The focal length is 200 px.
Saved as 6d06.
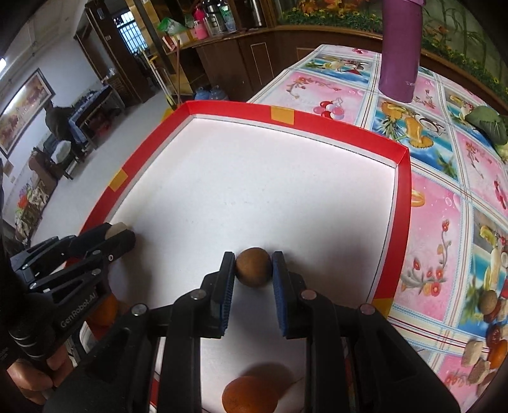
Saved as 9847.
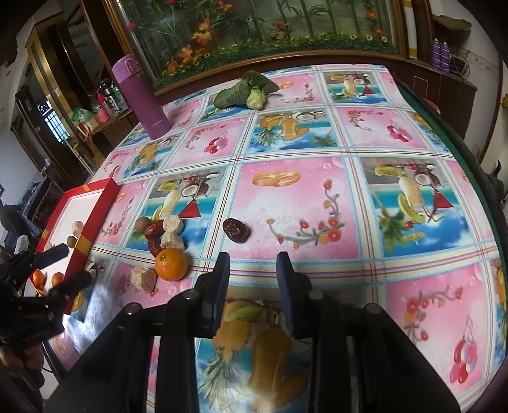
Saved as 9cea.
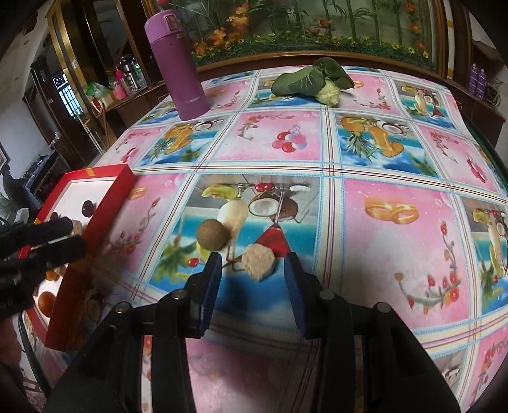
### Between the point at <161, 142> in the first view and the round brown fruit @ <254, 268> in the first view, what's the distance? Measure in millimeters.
188

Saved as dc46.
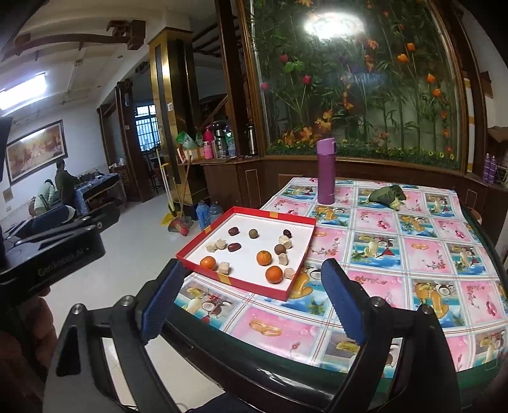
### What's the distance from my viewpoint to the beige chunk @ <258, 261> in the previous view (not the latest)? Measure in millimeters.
119

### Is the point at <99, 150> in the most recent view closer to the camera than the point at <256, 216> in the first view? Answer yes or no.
No.

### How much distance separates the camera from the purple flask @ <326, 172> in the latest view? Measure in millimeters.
580

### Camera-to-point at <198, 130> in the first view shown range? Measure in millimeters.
216

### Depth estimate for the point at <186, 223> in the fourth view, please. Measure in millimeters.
2189

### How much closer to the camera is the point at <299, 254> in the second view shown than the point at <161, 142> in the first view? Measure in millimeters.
56

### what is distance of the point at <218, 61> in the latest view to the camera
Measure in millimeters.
3576

